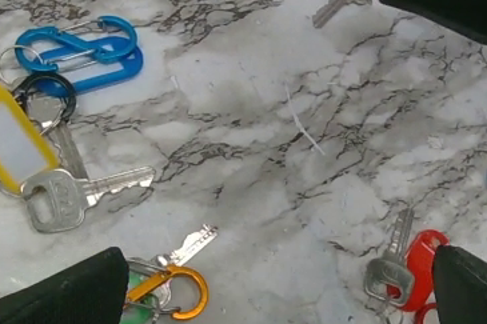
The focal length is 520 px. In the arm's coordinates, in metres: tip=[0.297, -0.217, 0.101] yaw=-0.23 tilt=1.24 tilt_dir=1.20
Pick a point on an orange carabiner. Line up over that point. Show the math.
Orange carabiner: at (179, 294)
Where the gripper would land: (211, 299)
Offset right in the picture ≈ -0.013 m
Offset up in the picture ≈ 0.001 m
Picture right, in the arm's axes = (cos(yaw), sin(yaw)) = (cos(-0.23), sin(-0.23)) = (0.974, -0.228)
Picture up, in the arm's axes = (-sin(yaw), cos(yaw)) = (0.228, 0.974)
Move = offset right × picture right + offset up × picture up = -0.013 × (0.974, -0.228) + 0.001 × (0.228, 0.974) = (-0.012, 0.004) m
Target = tip + move = (0.297, -0.217) + (-0.012, 0.004) = (0.285, -0.213) m
Length of the move = √((-0.012)² + 0.004²) = 0.013 m
Lined up already (within 0.02 m)? 0.013 < 0.02, so yes
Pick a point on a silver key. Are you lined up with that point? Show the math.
Silver key: at (74, 195)
Where the gripper would land: (211, 299)
Offset right in the picture ≈ -0.059 m
Offset up in the picture ≈ 0.038 m
Picture right, in the arm's axes = (cos(yaw), sin(yaw)) = (cos(-0.23), sin(-0.23)) = (0.974, -0.228)
Picture up, in the arm's axes = (-sin(yaw), cos(yaw)) = (0.228, 0.974)
Move = offset right × picture right + offset up × picture up = -0.059 × (0.974, -0.228) + 0.038 × (0.228, 0.974) = (-0.049, 0.050) m
Target = tip + move = (0.297, -0.217) + (-0.049, 0.050) = (0.248, -0.167) m
Length of the move = √((-0.049)² + 0.050²) = 0.070 m
Lined up (within 0.02 m)? 0.070 ≥ 0.02, so no
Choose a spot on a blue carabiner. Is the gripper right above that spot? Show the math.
Blue carabiner: at (80, 51)
Where the gripper would land: (211, 299)
Offset right in the picture ≈ -0.065 m
Offset up in the picture ≈ 0.103 m
Picture right, in the arm's axes = (cos(yaw), sin(yaw)) = (cos(-0.23), sin(-0.23)) = (0.974, -0.228)
Picture up, in the arm's axes = (-sin(yaw), cos(yaw)) = (0.228, 0.974)
Move = offset right × picture right + offset up × picture up = -0.065 × (0.974, -0.228) + 0.103 × (0.228, 0.974) = (-0.040, 0.115) m
Target = tip + move = (0.297, -0.217) + (-0.040, 0.115) = (0.257, -0.102) m
Length of the move = √((-0.040)² + 0.115²) = 0.122 m
Lined up (within 0.02 m)? 0.122 ≥ 0.02, so no
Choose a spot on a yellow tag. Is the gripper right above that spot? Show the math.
Yellow tag: at (3, 136)
Where the gripper would land: (211, 299)
Offset right in the picture ≈ -0.087 m
Offset up in the picture ≈ 0.055 m
Picture right, in the arm's axes = (cos(yaw), sin(yaw)) = (cos(-0.23), sin(-0.23)) = (0.974, -0.228)
Picture up, in the arm's axes = (-sin(yaw), cos(yaw)) = (0.228, 0.974)
Move = offset right × picture right + offset up × picture up = -0.087 × (0.974, -0.228) + 0.055 × (0.228, 0.974) = (-0.072, 0.073) m
Target = tip + move = (0.297, -0.217) + (-0.072, 0.073) = (0.225, -0.144) m
Length of the move = √((-0.072)² + 0.073²) = 0.103 m
Lined up (within 0.02 m)? 0.103 ≥ 0.02, so no
